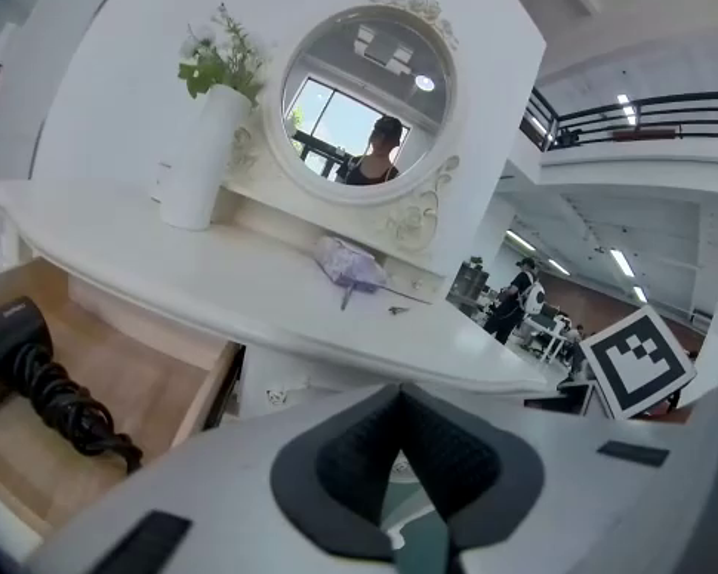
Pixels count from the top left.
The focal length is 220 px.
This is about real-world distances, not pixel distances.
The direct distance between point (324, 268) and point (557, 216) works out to one hundred seventy-seven inches.
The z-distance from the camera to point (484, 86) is nineteen inches.
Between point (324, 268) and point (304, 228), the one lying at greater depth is point (304, 228).
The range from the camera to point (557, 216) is one hundred fifteen inches.
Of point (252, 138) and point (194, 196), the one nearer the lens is point (194, 196).
